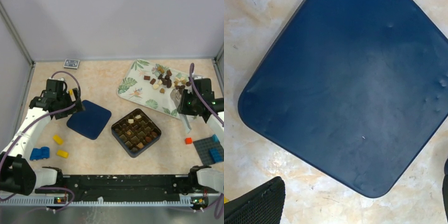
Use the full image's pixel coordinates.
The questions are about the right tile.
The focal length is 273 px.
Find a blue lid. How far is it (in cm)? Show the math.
Position in the image: (356, 90)
Opposite edges: (283, 28), (431, 135)
Size in the image = sqrt((431 - 283)**2 + (135 - 28)**2) = 183 px
Actual size ~ 18.6 cm
Depth = focal length * actual size / size in the image = 273 * 18.6 / 183 = 27.7 cm
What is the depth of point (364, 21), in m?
0.247
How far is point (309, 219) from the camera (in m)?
0.306
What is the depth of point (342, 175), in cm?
29.2
